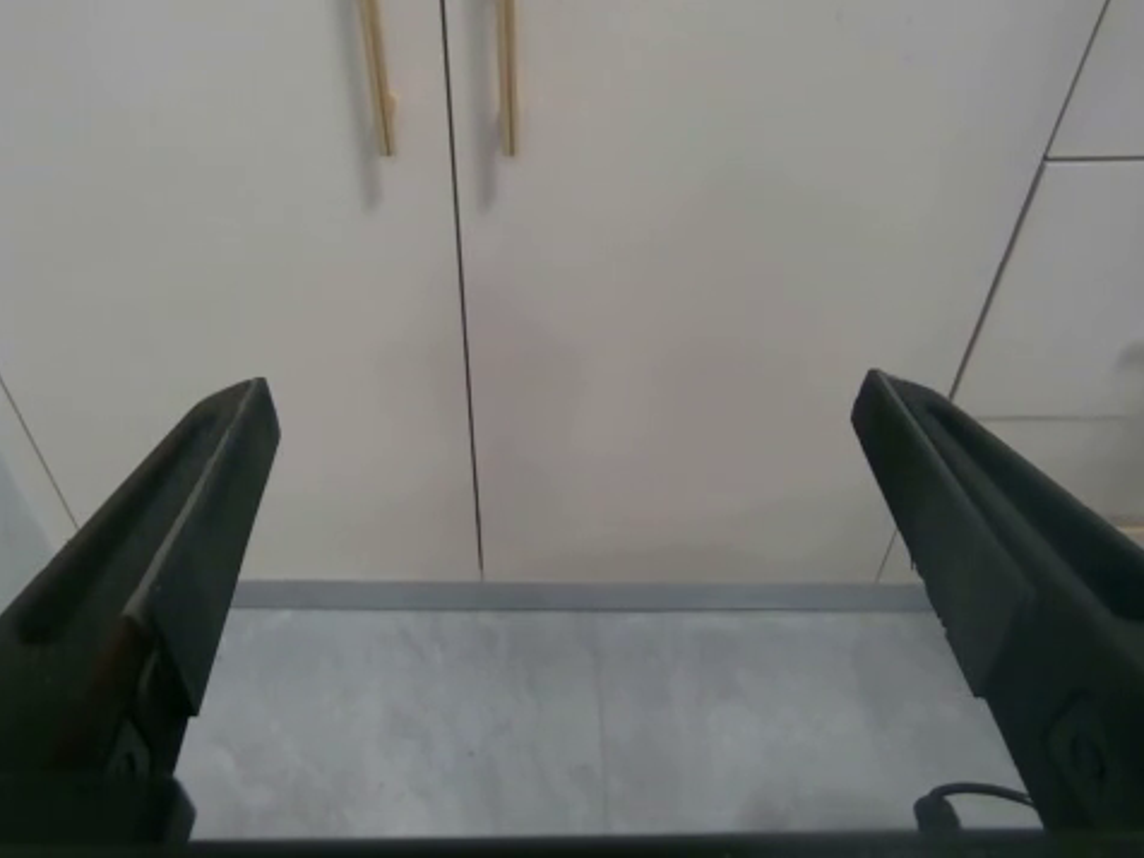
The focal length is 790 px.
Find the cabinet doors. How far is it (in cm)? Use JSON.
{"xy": [710, 279], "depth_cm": 58.9}
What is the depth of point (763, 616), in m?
0.897
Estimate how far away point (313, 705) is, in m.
0.816
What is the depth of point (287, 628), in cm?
89.1
